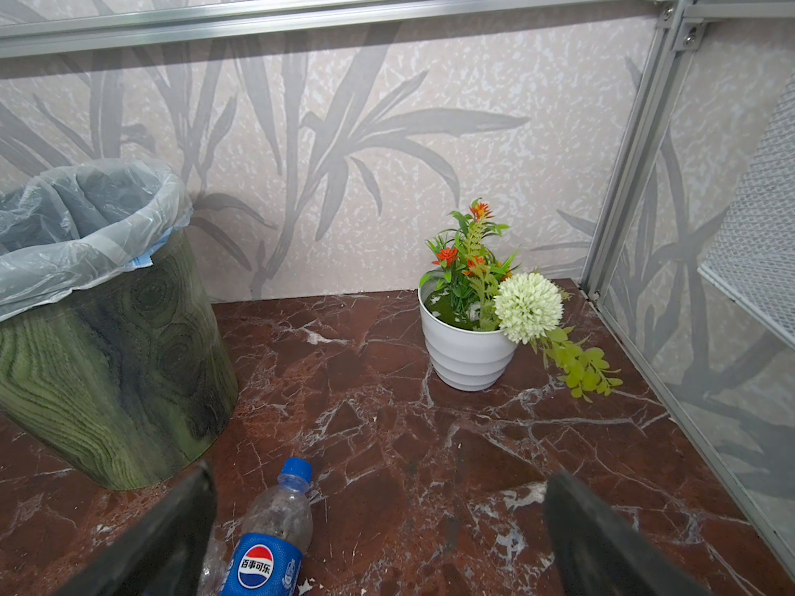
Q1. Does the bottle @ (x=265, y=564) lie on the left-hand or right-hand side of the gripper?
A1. For the bottle @ (x=265, y=564), it's left.

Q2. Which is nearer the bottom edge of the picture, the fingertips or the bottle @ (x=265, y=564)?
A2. The bottle @ (x=265, y=564) is nearer the bottom of the picture than the fingertips.

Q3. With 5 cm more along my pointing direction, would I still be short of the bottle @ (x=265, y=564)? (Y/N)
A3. Y

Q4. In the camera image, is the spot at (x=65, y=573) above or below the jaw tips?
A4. In the camera image, the spot at (x=65, y=573) is below the jaw tips.

